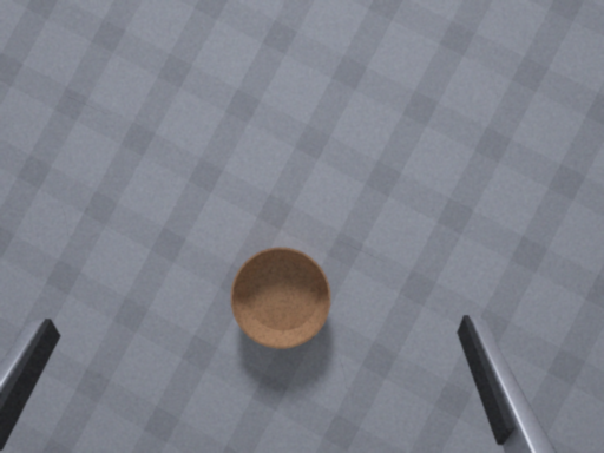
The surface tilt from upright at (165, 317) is 90 deg.
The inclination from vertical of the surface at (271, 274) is 90 deg.
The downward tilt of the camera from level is 87 deg.
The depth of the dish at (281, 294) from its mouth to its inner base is 1.1 centimeters.
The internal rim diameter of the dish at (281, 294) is 4.8 centimeters.
